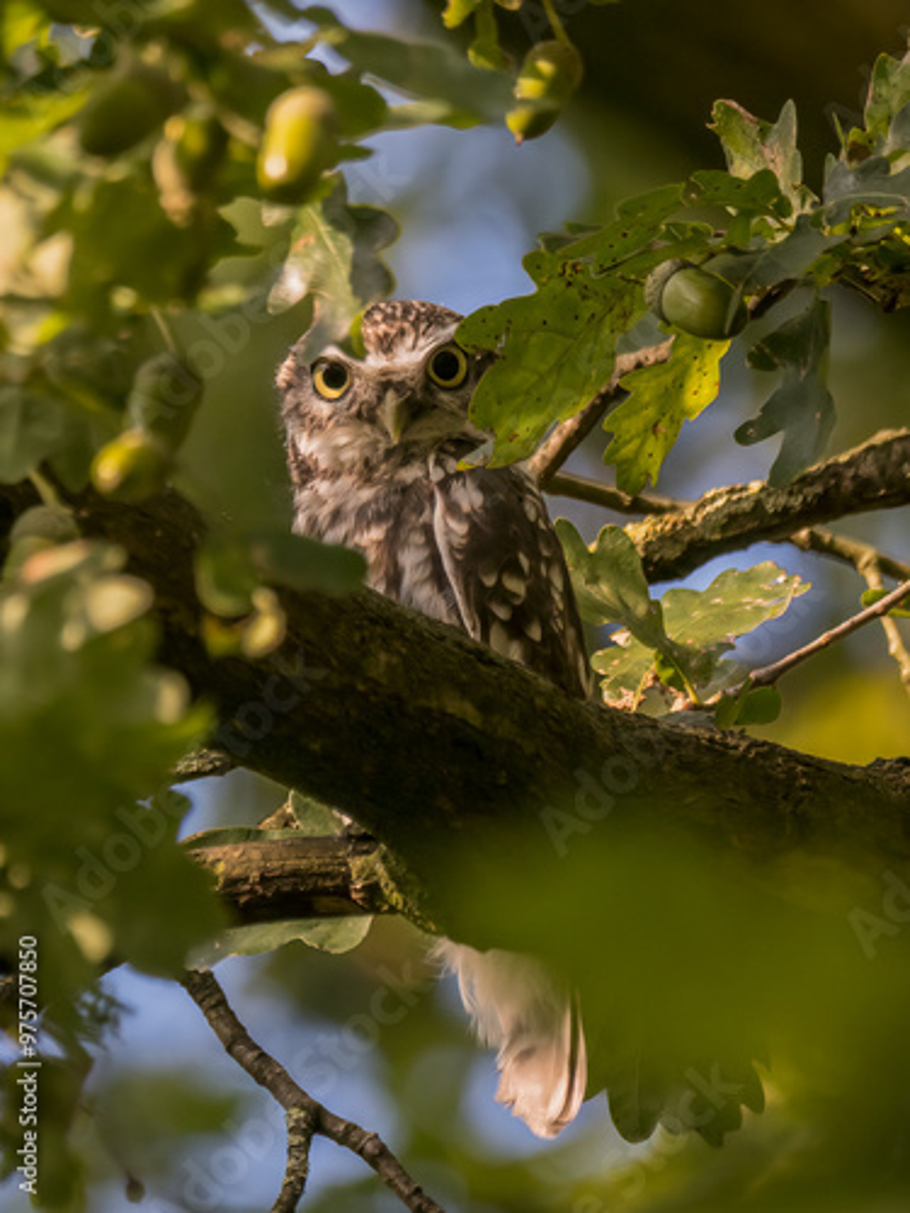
Q1. Edge to edge, how wide is the acorn at (297,144), in cm? Reply in plain English.
A1. Measured across, the acorn at (297,144) comes to 1.7cm.

